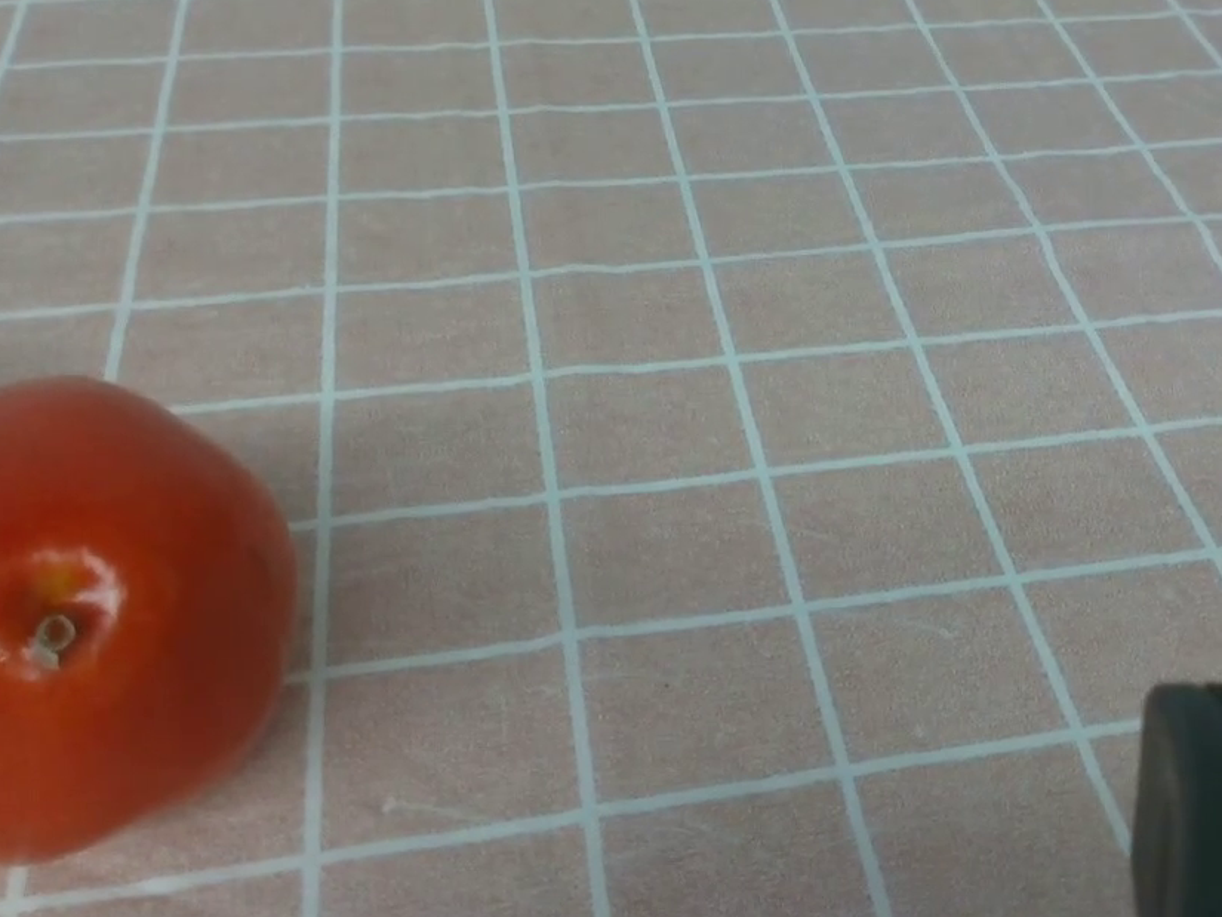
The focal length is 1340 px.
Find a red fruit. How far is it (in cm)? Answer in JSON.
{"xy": [59, 547], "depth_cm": 18.4}
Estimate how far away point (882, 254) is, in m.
0.35
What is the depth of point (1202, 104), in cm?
40.9
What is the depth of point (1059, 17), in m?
0.44
